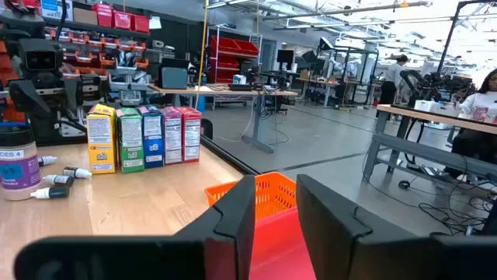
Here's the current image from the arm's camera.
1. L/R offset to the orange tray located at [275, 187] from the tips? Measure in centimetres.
Right: 3.5cm
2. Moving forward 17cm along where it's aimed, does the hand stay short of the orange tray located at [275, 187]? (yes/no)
Yes
